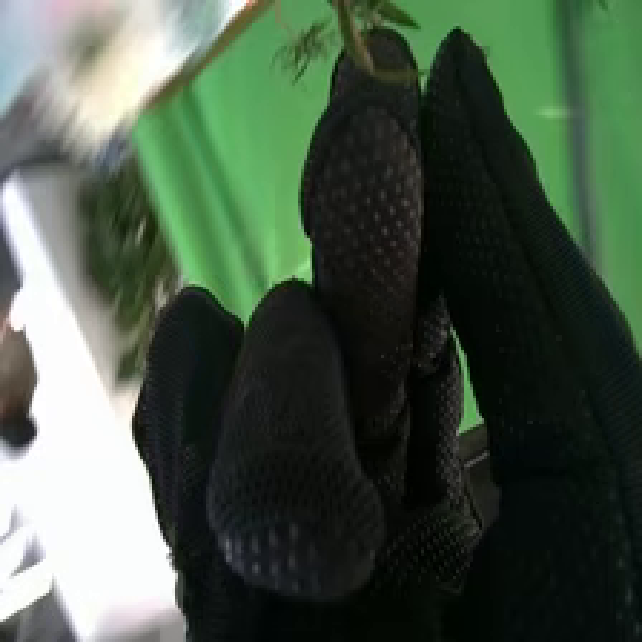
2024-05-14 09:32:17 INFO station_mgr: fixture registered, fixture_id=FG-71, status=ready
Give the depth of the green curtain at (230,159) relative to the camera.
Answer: 1.29 m
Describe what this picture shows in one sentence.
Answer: A black, textured robot-like hand has its fingertips together by a bit of green plant, in front of a bright green surface with a blurry, brightly lit area to the left.
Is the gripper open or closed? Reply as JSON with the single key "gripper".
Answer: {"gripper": "closed"}
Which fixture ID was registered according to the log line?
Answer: The registered fixture ID is FG-71.
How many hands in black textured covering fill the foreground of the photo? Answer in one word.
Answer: One
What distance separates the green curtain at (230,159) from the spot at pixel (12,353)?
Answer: 1.78 m
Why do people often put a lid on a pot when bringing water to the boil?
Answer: A lid keeps heat in, so the water boils faster.
